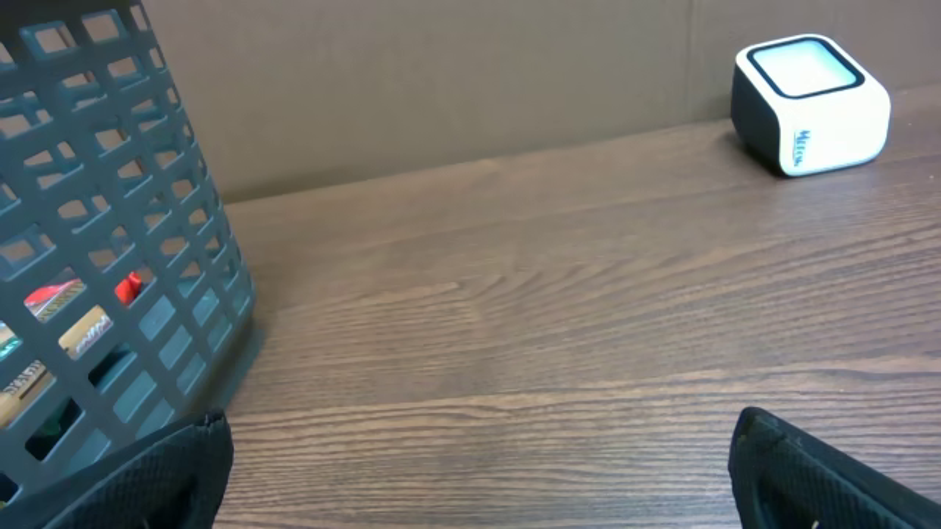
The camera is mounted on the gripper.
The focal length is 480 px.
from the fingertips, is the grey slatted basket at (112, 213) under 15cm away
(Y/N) N
